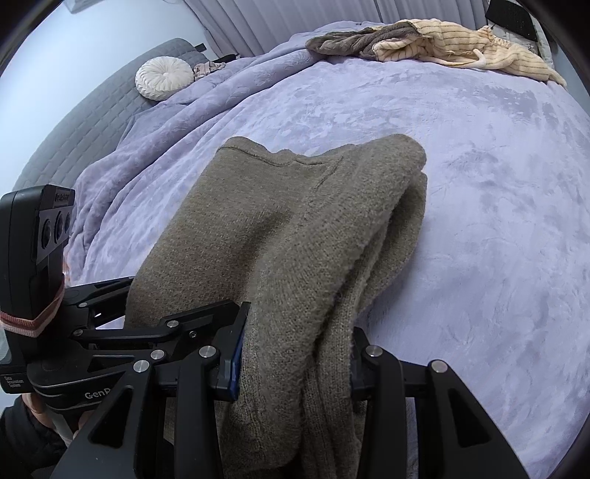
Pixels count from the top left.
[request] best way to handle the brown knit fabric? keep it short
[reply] grip a fold gently, don't snag the knit
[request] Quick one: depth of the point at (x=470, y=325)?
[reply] 0.115 metres
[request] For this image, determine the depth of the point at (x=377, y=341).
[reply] 0.137 metres
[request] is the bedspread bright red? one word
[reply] No
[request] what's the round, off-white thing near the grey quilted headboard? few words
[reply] a round cushion
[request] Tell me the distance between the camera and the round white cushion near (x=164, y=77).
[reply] 0.870 metres
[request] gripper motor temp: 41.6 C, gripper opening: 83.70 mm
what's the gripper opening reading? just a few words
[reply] 83.70 mm
